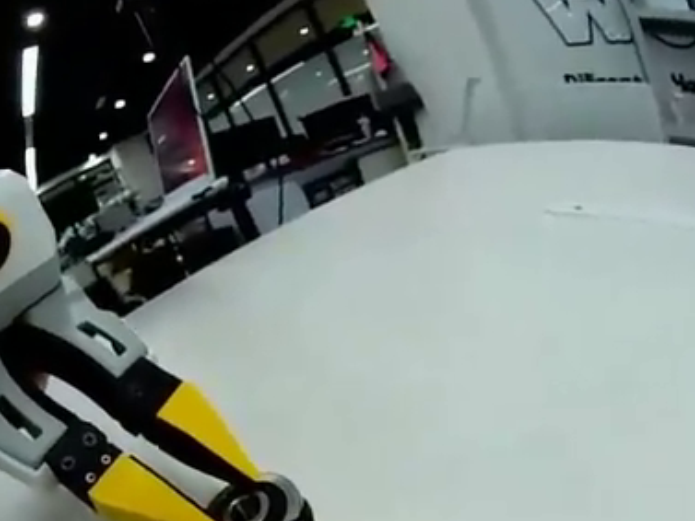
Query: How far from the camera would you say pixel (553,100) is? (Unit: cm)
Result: 188.6 cm.
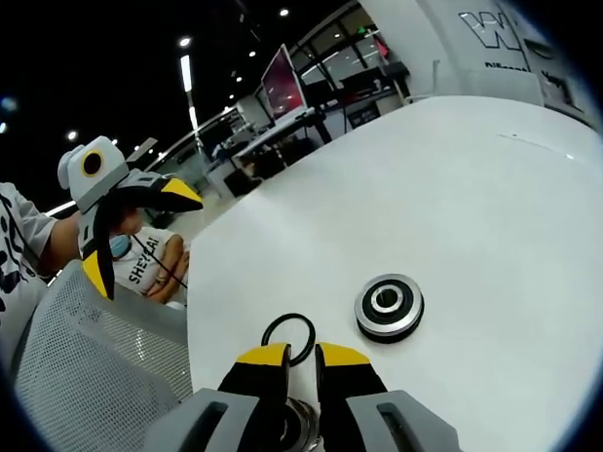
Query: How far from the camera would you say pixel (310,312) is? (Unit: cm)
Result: 14.9 cm.
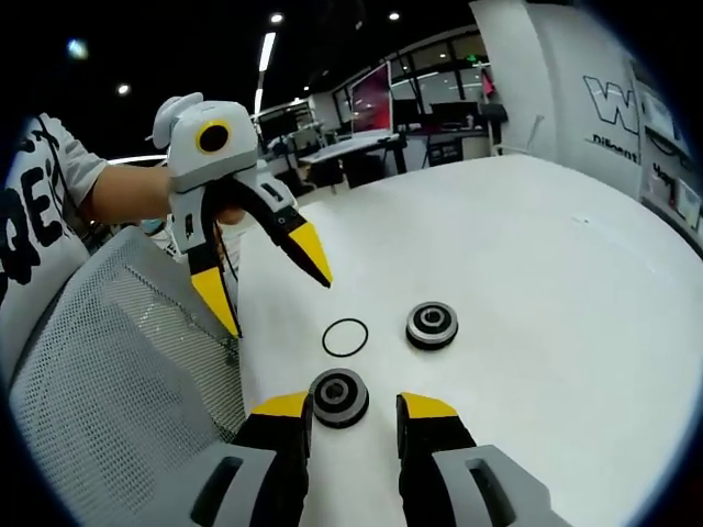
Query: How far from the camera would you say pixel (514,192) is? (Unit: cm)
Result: 39.2 cm.
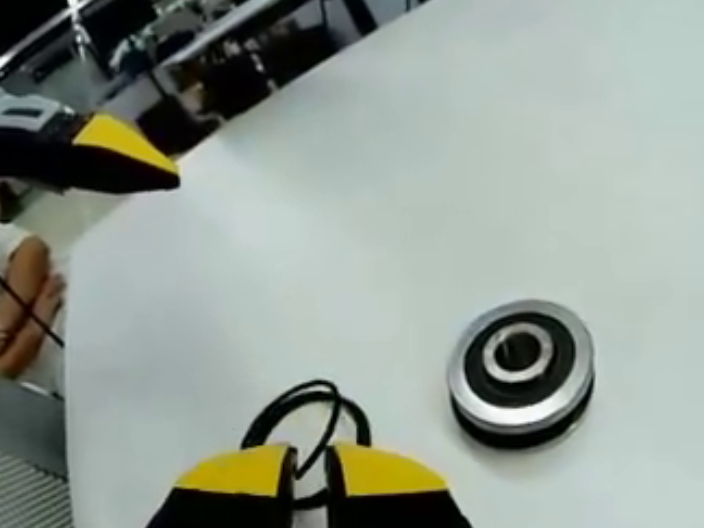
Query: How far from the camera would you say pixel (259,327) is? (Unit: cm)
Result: 20.4 cm.
